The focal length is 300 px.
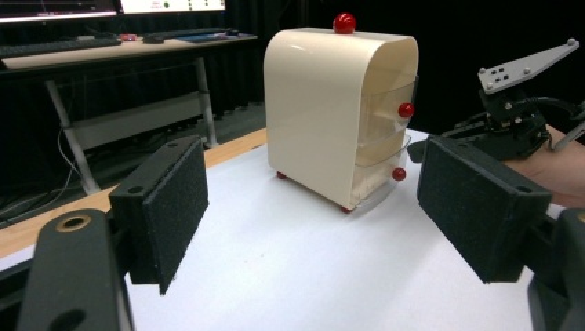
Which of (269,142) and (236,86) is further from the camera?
(236,86)

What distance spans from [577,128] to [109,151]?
2262 mm

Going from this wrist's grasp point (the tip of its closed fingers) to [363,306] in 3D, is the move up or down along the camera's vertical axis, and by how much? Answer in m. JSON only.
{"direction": "down", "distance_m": 0.129}

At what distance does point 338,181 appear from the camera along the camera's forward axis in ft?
1.213

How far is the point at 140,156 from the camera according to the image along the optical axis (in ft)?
6.478

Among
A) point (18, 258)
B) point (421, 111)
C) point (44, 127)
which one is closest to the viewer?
point (18, 258)

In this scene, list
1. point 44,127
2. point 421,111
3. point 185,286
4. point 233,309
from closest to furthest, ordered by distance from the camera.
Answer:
point 233,309, point 185,286, point 421,111, point 44,127

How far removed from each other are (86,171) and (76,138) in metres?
0.171

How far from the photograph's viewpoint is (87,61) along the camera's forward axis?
3.234 ft

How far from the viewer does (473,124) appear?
364 millimetres

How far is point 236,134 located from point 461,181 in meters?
2.133

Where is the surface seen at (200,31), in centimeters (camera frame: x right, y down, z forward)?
(-49.4, -72.8, 161.2)

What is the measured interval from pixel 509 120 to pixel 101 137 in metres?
1.777

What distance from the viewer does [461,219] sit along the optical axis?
0.090 meters

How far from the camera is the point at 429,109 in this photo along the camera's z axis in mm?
942

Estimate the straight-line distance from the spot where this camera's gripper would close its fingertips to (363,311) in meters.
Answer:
0.214

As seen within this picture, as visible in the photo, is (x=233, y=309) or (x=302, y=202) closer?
(x=233, y=309)

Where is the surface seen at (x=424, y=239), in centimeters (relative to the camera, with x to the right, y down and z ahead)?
(15.5, 8.7, 35.1)

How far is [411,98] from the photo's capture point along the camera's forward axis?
350mm

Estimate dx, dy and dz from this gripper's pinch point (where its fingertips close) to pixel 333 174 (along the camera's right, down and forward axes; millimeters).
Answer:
(41, 9, 263)

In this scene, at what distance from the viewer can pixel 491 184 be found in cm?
7.7

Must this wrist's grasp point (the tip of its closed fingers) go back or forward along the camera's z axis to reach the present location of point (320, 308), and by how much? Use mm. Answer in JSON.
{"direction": "forward", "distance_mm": 164}

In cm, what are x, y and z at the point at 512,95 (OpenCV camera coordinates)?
(22.2, -7.0, 30.0)

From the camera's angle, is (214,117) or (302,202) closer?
(302,202)

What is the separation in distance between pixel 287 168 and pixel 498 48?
27.11 inches

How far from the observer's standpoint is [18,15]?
1.156 m

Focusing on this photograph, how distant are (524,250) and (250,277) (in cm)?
27.0
